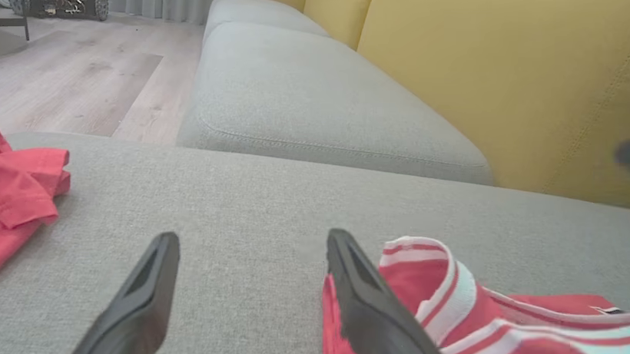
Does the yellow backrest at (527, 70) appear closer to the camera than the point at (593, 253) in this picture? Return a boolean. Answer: False
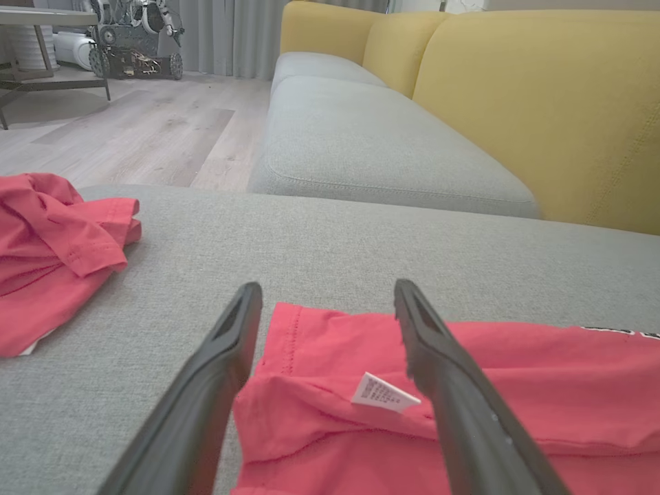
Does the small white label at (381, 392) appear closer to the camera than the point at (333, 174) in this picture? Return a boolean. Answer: True
